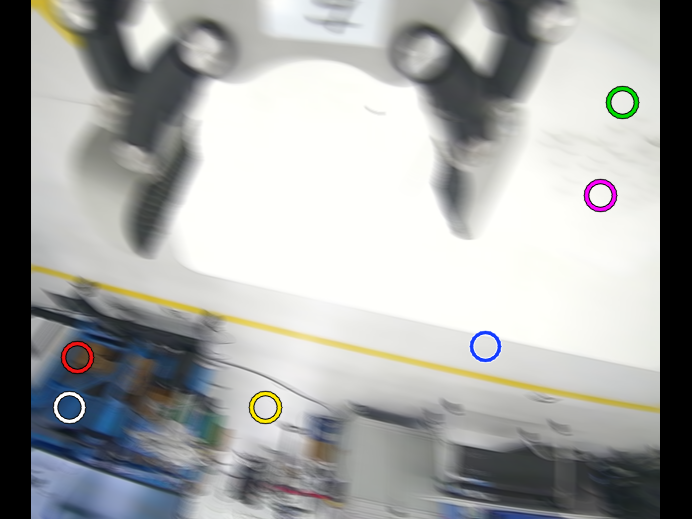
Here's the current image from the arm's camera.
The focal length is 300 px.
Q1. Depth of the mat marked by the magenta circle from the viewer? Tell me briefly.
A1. 0.32 metres, roughly.

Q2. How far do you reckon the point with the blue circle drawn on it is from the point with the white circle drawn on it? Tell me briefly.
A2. Roughly 3.06 metres.

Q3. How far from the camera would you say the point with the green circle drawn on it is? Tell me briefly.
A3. 0.25 metres, roughly.

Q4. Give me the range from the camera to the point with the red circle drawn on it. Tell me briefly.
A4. Roughly 2.17 metres from the viewpoint.

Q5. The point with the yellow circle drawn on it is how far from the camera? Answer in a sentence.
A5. I'd say 3.60 metres.

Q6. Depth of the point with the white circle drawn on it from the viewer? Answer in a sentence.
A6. I'd say 1.97 metres.

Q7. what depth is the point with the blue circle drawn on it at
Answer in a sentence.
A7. The depth is 1.94 metres.

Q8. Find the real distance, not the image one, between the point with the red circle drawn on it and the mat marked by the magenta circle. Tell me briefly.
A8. Best guess: 3.21 metres.

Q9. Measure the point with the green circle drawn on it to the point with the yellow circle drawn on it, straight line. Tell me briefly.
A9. Best guess: 4.12 metres.

